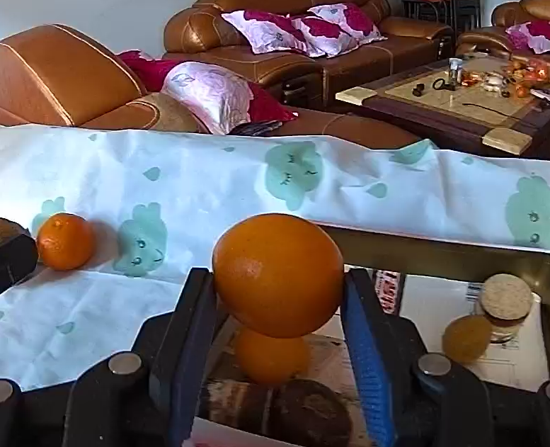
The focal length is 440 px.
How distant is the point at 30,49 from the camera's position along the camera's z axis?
114.5cm

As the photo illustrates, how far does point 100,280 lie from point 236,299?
217mm

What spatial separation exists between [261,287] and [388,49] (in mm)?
2969

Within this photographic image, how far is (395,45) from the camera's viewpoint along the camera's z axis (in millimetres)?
2844

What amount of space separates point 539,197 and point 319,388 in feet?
0.661

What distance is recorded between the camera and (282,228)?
12.0 centimetres

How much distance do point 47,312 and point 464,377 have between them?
0.912 feet

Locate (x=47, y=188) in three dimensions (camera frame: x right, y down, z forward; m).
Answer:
(-0.202, -0.027, 0.350)

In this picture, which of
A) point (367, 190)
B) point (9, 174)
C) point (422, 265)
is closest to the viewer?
point (422, 265)

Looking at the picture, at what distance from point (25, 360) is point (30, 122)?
4.218ft

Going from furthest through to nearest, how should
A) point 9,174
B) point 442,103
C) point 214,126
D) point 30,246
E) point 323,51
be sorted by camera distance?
point 323,51, point 442,103, point 214,126, point 9,174, point 30,246

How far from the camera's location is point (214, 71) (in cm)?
142.1

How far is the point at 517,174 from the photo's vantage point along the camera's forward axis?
27.8 centimetres

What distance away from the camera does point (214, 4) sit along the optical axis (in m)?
2.462

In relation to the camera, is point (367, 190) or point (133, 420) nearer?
point (133, 420)

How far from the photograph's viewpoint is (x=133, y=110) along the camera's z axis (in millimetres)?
1130

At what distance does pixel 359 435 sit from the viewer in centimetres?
19.3

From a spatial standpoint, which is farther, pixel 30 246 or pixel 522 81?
pixel 522 81

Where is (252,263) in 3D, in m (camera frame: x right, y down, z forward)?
(-0.006, 0.011, 0.116)

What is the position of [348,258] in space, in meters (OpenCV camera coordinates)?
(0.048, 0.023, 0.282)

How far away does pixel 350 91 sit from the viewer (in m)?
1.711

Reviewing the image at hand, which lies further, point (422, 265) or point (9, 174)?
point (9, 174)

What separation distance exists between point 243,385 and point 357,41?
288.1 centimetres
